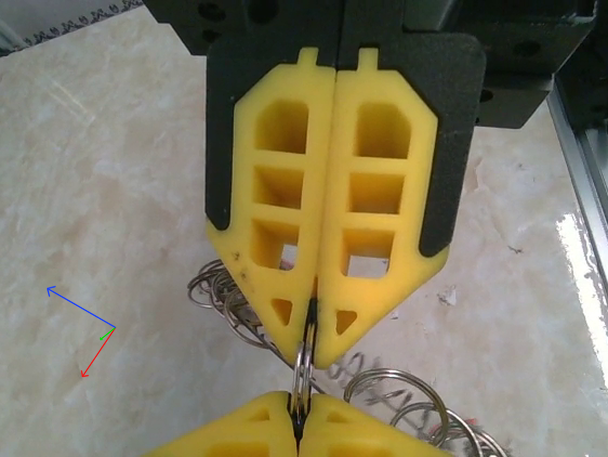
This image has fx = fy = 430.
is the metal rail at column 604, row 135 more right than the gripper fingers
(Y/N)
Y
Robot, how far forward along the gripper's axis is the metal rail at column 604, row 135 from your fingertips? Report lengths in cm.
about 26.7 centimeters
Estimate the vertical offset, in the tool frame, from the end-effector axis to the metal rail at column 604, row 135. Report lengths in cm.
up by 1.8 centimeters
